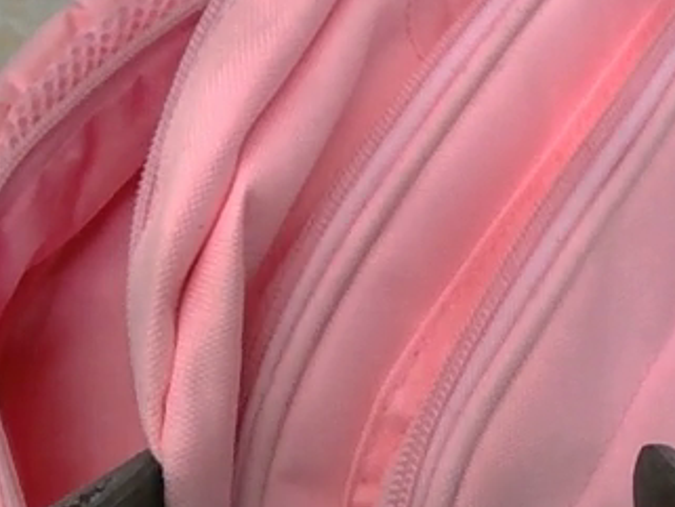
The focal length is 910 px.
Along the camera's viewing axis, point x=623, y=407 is 16.9 centimeters out.
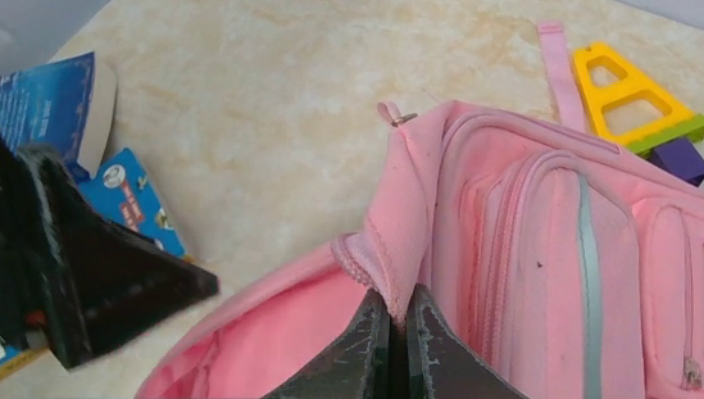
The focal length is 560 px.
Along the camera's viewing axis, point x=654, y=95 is 49.0 centimeters out.
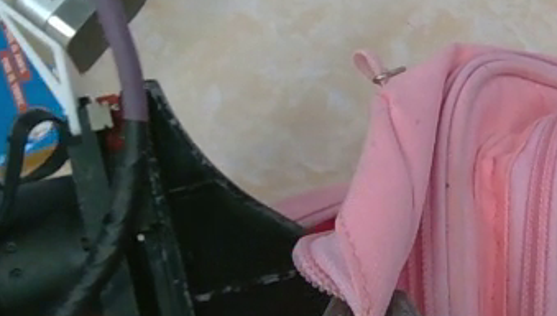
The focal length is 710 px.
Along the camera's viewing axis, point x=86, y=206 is 23.2 centimeters out.
